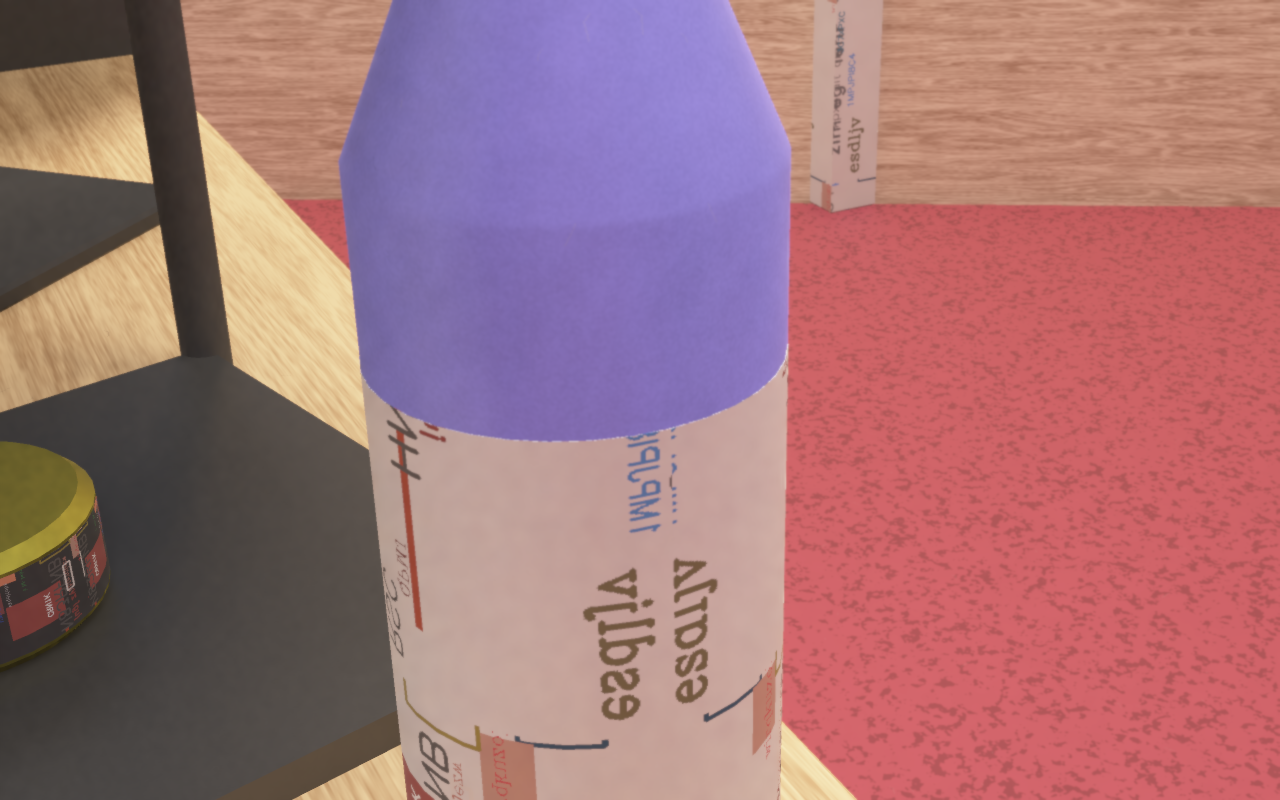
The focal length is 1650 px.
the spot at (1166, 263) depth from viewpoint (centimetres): 251.2
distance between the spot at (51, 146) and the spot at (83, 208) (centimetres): 14.8
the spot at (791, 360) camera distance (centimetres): 222.9
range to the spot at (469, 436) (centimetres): 26.3
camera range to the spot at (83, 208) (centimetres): 79.3
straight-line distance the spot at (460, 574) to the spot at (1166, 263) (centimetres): 239.7
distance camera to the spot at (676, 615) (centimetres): 27.9
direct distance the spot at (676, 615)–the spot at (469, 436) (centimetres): 4.8
